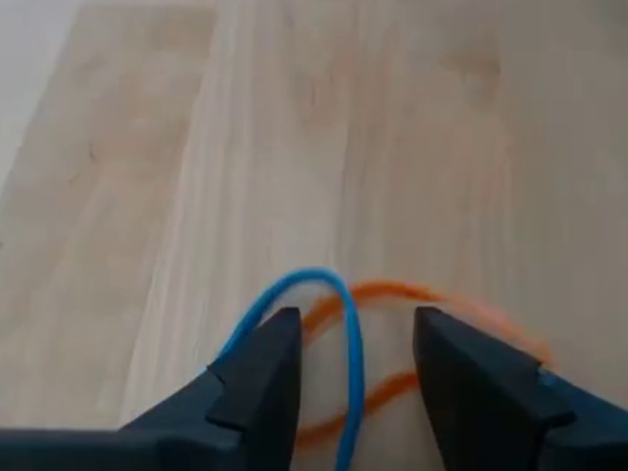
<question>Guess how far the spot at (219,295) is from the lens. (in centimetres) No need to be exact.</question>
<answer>Around 12 cm.</answer>
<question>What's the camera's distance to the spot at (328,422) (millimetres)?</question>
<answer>Depth: 106 mm.</answer>
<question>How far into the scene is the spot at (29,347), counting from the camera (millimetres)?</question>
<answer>Looks like 113 mm.</answer>
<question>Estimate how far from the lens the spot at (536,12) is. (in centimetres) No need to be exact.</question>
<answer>That's 17 cm.</answer>
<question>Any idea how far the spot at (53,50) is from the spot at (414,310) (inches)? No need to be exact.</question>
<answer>Straight line: 6 in.</answer>
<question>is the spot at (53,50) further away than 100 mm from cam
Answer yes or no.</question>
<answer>yes</answer>
